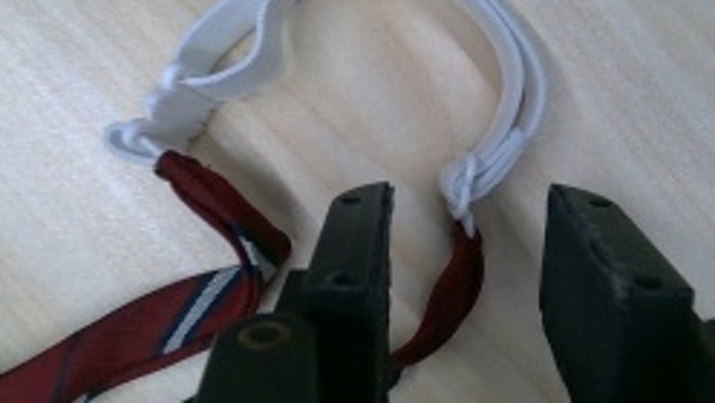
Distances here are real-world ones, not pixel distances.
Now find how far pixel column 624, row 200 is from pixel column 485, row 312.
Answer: 3.5cm
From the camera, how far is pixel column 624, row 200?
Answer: 11.8cm
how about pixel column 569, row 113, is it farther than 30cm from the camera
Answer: Nope
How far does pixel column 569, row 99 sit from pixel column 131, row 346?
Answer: 9.7cm
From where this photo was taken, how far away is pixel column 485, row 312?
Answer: 12.2cm
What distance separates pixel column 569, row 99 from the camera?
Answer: 11.8cm
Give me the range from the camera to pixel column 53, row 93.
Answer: 12.7cm
